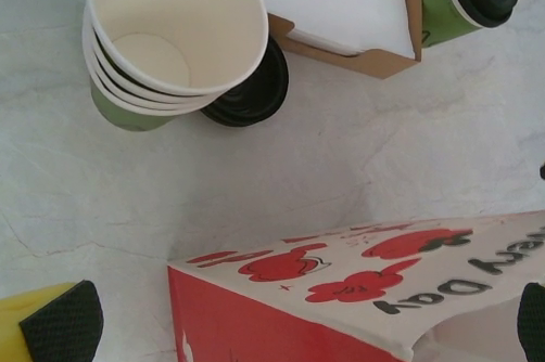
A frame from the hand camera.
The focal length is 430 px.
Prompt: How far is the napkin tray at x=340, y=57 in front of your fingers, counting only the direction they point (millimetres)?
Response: 357 millimetres

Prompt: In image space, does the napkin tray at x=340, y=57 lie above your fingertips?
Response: yes

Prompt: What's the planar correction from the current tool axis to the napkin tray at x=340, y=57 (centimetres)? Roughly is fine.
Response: right: 3 centimetres; down: 4 centimetres

